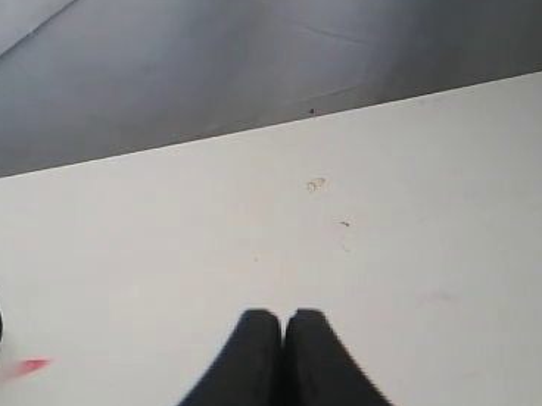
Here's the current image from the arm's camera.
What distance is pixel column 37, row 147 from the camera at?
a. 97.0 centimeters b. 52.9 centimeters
a

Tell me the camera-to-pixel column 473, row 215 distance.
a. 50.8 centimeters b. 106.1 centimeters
a

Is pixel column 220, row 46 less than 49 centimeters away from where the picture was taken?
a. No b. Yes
a

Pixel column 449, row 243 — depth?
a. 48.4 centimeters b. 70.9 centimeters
a

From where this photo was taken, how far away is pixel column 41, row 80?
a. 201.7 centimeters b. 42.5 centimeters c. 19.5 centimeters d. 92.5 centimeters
d

